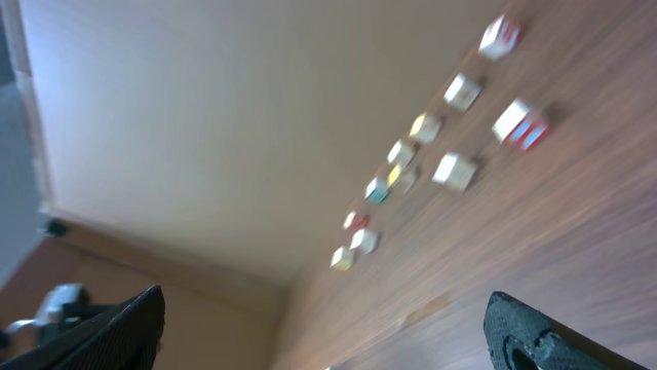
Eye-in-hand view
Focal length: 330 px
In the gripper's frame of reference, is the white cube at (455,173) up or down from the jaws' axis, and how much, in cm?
The gripper should go 7.5 centimeters down.
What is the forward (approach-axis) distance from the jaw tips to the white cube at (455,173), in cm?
Roughly 28.0 centimeters.
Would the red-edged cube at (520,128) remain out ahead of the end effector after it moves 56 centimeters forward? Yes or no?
No
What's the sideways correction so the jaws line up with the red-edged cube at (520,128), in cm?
17.7 centimeters right, more or less.
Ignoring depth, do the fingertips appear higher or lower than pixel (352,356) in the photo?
The fingertips are higher in the photo.
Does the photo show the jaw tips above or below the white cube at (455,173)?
In the photo, the jaw tips are below the white cube at (455,173).
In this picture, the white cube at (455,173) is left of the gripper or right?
Right, that's it.
